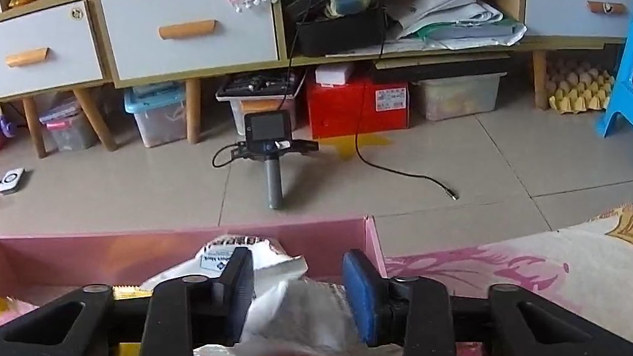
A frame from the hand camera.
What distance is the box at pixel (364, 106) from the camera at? It's roughly 100.6 centimetres from the lens.
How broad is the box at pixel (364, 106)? It measures about 13.0 centimetres.
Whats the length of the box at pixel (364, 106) I'd guess 22.8 centimetres.
